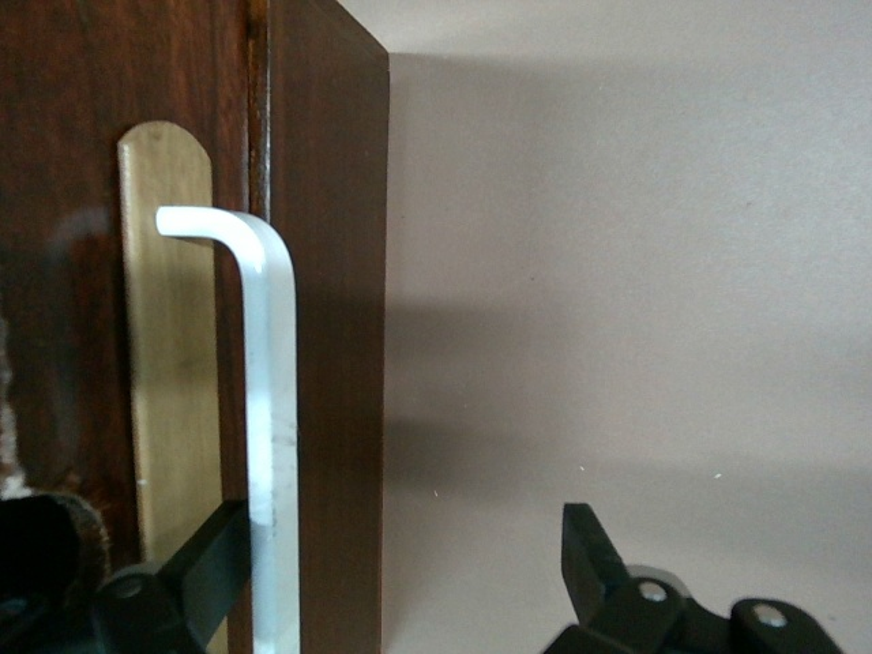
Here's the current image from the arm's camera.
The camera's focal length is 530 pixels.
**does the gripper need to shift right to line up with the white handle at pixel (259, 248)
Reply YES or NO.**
NO

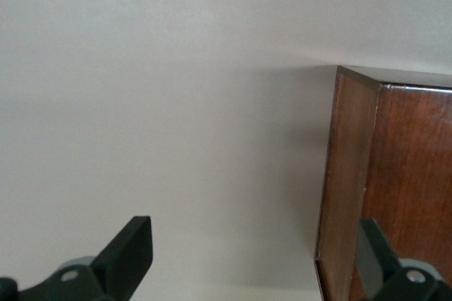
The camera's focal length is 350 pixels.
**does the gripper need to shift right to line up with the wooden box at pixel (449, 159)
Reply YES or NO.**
YES

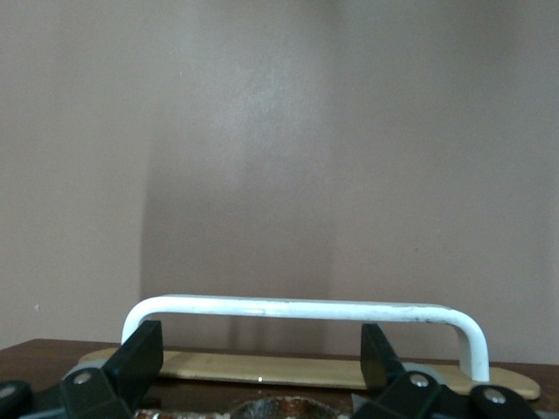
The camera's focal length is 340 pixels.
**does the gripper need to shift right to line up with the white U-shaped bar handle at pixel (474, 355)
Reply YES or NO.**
YES

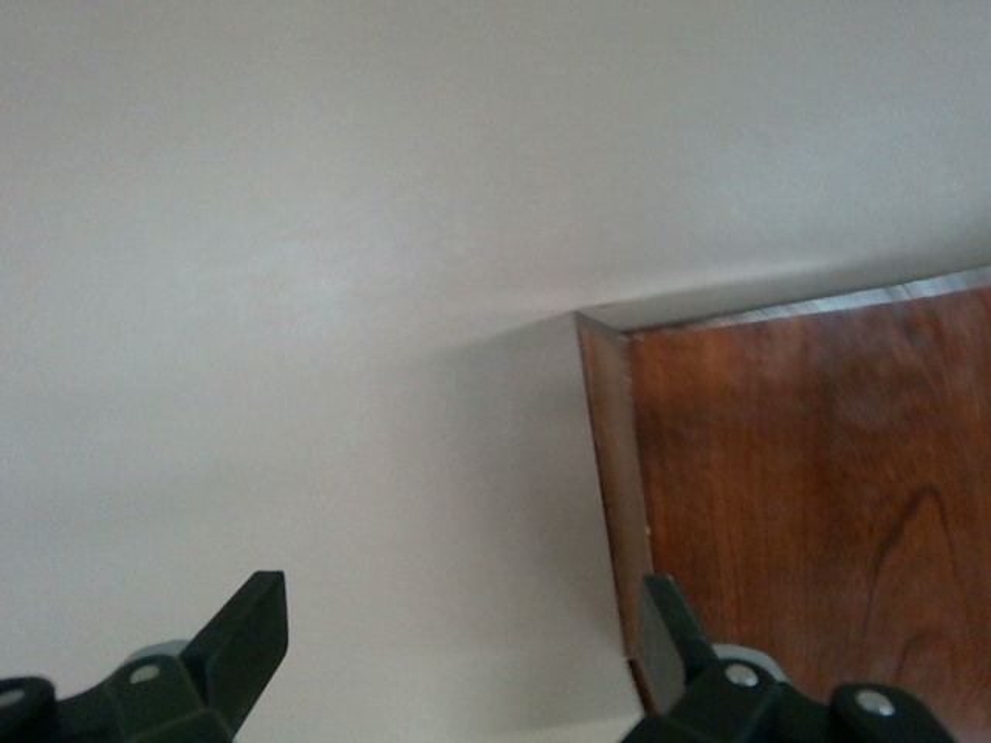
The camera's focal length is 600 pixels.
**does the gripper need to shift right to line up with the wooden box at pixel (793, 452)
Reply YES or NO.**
YES

